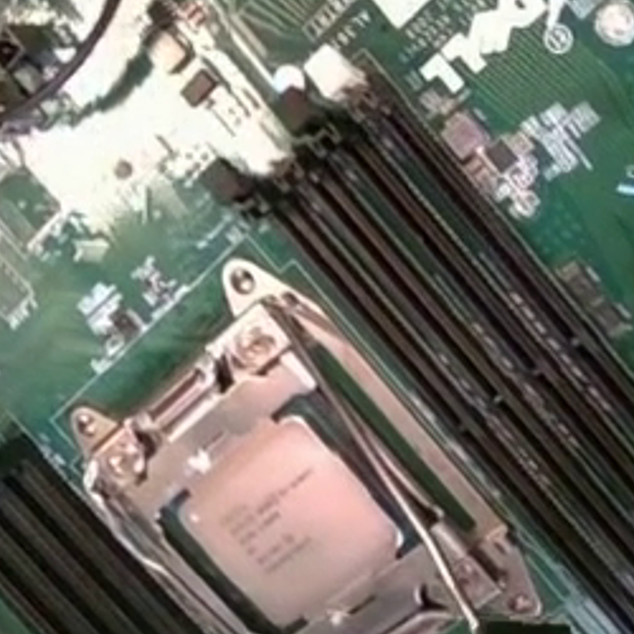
Question: Could a parallel gripper set to 30 mm close around the cpu at (x=300, y=518)? Return JSON.
Answer: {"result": false}

